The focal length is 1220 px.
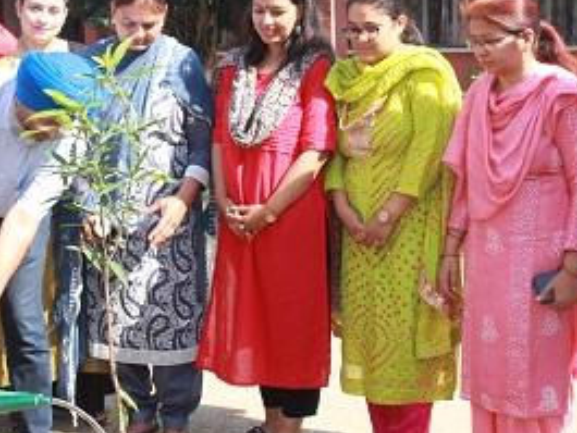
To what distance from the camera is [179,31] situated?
15.1 metres

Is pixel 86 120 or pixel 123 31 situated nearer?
pixel 86 120

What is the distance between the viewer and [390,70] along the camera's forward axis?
3.83 metres

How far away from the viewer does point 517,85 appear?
143 inches

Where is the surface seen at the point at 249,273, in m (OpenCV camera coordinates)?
(-0.13, 0.19, 4.03)

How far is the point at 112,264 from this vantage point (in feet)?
11.4

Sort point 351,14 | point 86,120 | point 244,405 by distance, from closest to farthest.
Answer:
point 86,120 → point 351,14 → point 244,405

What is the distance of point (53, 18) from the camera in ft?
13.9

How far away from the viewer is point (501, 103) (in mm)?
3634

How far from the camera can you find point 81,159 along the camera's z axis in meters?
3.41

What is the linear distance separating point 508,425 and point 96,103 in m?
1.55

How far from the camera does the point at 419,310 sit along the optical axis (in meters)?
3.87

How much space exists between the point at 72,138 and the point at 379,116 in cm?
96

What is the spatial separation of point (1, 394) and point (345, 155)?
1.33m

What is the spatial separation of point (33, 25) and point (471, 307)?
180 cm

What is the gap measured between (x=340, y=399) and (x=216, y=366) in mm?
1047

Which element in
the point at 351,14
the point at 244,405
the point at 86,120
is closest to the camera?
the point at 86,120

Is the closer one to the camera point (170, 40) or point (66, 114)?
point (66, 114)

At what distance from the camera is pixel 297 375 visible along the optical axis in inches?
158

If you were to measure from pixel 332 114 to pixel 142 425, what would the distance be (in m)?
1.34

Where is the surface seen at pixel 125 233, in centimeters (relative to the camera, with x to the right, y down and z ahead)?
(-51, 5, 375)

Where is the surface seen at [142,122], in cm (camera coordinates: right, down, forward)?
(-43, -28, 356)

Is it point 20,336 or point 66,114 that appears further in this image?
point 20,336
